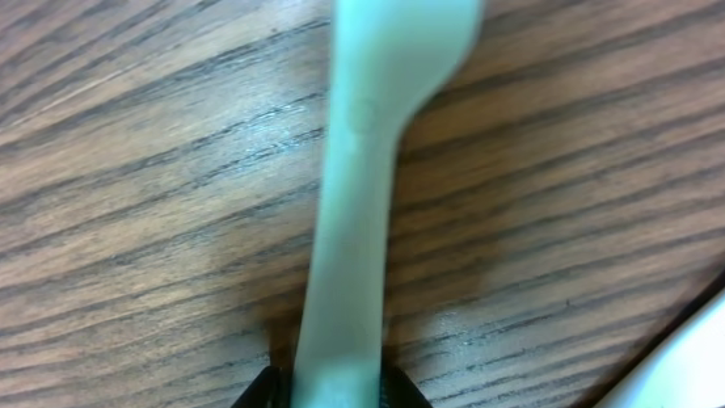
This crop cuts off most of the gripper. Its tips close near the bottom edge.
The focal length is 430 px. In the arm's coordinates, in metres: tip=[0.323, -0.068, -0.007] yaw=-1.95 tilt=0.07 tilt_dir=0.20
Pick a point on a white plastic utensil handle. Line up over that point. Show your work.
White plastic utensil handle: pixel (690, 378)
Where the gripper would land: (325, 390)
Gap right in the image ≈ 0.076 m
Gap up in the image ≈ 0.008 m
Image right, in the arm's axes = (cos(yaw), sin(yaw)) = (cos(-1.95), sin(-1.95)) = (-0.370, -0.929)
Image up, in the arm's axes = (-sin(yaw), cos(yaw)) = (0.929, -0.370)
Move = gap right × image right + gap up × image up = 0.076 × (-0.370, -0.929) + 0.008 × (0.929, -0.370) = (-0.021, -0.074) m
New position = tip + move = (0.323, -0.068) + (-0.021, -0.074) = (0.302, -0.142) m
Length of the move = √((-0.021)² + (-0.074)²) = 0.077 m
Lined up before the move (within 0.02 m)? 0.077 ≥ 0.02, so no
